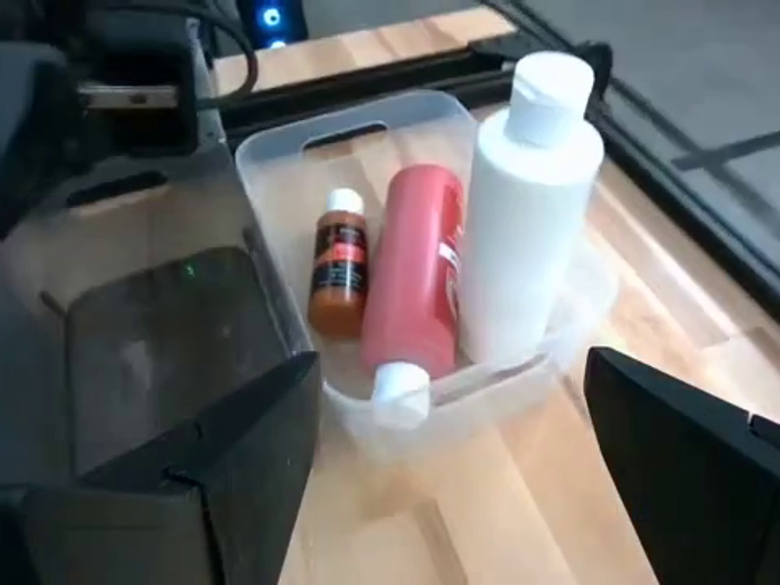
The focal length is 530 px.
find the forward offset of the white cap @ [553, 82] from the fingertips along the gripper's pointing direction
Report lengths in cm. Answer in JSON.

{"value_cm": 9.8}

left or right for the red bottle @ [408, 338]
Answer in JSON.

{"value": "left"}

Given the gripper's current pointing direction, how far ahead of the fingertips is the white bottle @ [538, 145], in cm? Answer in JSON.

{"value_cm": 10.0}

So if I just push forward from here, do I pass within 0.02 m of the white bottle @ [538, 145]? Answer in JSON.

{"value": false}

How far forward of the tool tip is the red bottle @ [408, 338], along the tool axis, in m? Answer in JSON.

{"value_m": 0.136}

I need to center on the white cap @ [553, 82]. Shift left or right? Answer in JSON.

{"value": "right"}

